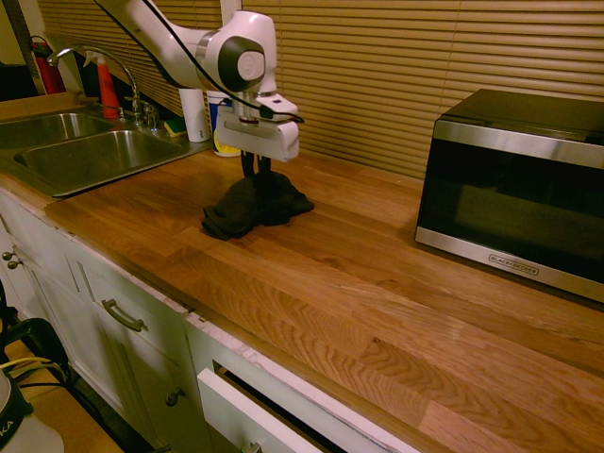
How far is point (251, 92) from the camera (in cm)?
67.5
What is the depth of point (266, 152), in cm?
72.9
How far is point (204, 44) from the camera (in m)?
0.575
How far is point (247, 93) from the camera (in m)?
0.676
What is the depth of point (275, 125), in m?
0.681
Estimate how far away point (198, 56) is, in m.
0.581
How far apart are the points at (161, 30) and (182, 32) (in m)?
0.032
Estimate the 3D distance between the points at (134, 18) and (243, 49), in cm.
15.7
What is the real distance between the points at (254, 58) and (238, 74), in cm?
4.4
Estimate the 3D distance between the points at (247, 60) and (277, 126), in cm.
12.6
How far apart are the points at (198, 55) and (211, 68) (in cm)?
3.0
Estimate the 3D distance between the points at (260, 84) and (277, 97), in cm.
4.6
